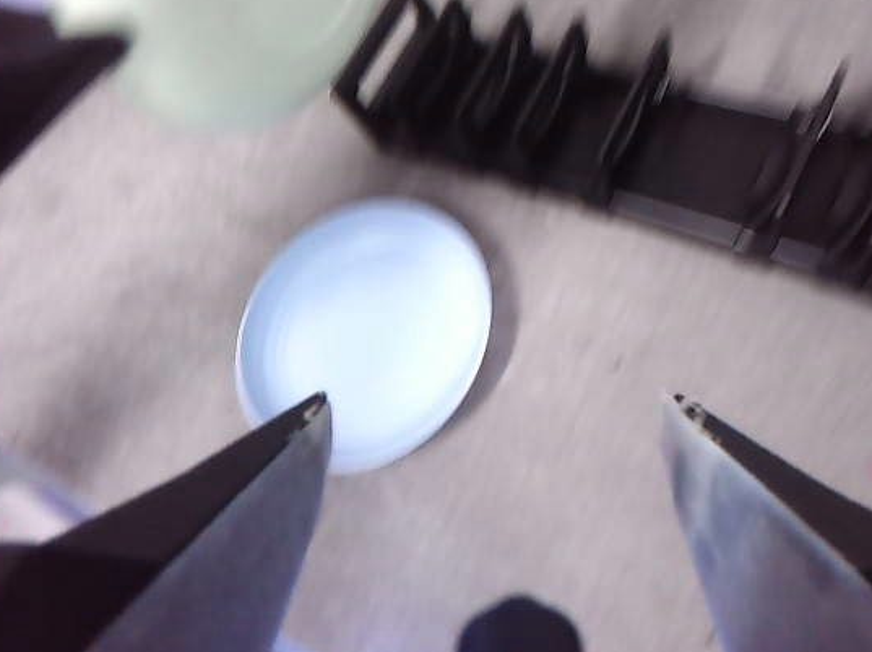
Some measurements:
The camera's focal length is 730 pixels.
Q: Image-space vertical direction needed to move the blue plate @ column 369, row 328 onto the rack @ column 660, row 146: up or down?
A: up
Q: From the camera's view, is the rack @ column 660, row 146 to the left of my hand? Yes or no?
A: no
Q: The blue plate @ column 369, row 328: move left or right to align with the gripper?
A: right
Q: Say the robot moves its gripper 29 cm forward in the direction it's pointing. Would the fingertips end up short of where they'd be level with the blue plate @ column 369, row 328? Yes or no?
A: yes
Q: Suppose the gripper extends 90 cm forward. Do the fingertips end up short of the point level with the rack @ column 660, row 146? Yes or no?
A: no
